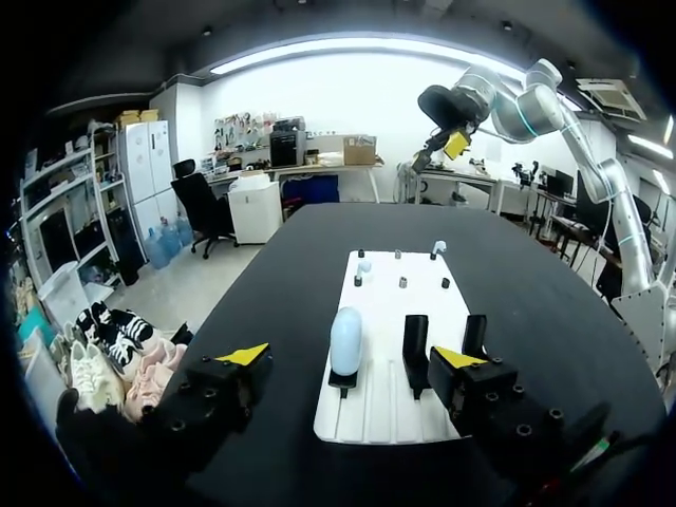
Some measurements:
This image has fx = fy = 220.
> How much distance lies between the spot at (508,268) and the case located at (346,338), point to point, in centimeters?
Straight line: 35.7 cm.
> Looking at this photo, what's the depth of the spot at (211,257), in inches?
82.4 in, roughly.
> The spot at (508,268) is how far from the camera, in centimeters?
Roughly 34.6 cm.
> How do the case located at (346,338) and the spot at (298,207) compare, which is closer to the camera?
The closer one is the case located at (346,338).
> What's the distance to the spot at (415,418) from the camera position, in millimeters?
Somewhere near 139 mm.
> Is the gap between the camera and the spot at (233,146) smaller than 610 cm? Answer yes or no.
yes
